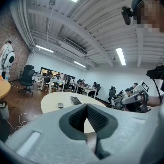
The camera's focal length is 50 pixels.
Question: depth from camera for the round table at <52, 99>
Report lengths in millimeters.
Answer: ~590 mm

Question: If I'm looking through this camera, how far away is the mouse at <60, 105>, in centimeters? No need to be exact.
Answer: ~51 cm

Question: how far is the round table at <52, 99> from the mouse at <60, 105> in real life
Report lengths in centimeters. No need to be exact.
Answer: ~17 cm

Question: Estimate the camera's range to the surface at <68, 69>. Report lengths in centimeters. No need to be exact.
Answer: ~485 cm

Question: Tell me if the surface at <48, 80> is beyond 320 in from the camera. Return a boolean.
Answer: false

